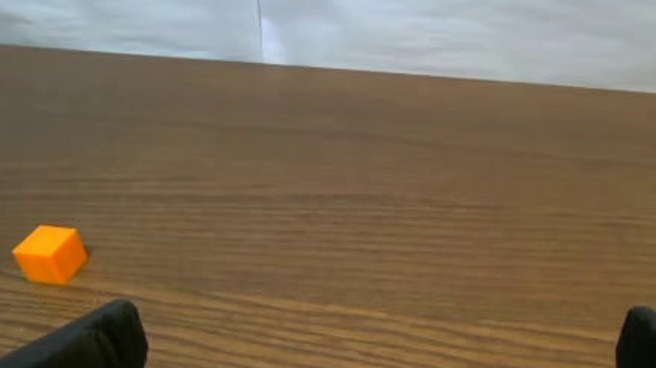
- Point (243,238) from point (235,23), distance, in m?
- 0.361 m
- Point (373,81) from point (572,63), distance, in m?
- 0.245 m
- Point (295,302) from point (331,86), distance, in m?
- 0.337 m
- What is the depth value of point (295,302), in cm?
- 31.8 cm
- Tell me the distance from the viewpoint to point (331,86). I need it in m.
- 0.592 m
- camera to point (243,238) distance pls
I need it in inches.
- 14.6 in
